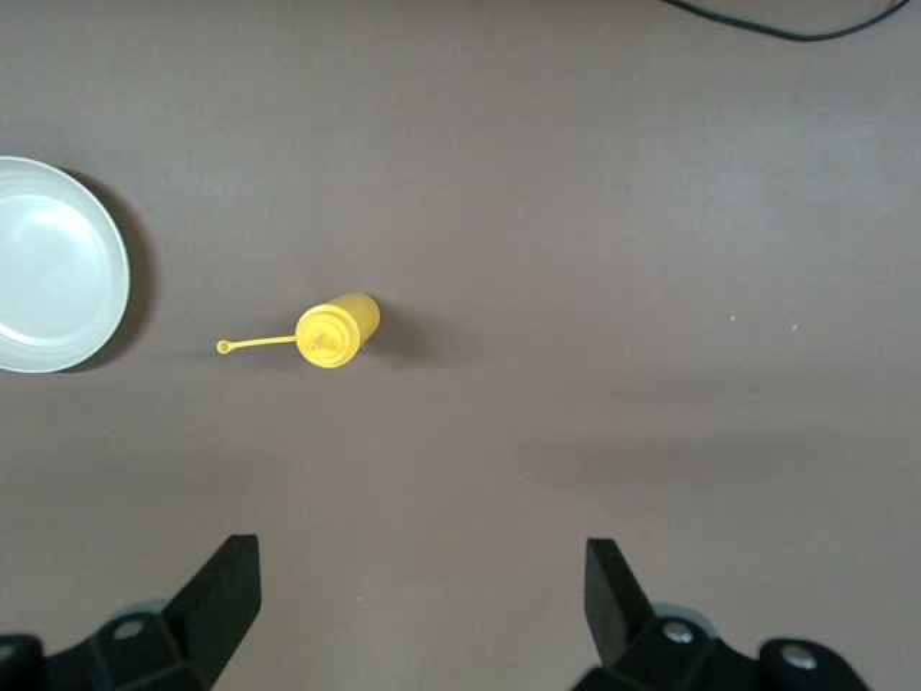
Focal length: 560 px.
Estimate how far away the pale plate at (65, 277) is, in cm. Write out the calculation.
True span ~ 18.2 cm
Edge pixels: (64, 174), (64, 367)
Span in the image = 367 - 174 = 193 px
Distance from the camera = focal length * true span / span in the image = 560 * 18.2 / 193 = 52.8 cm
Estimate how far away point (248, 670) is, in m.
0.62
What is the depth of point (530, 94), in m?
0.52
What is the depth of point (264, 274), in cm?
54.5
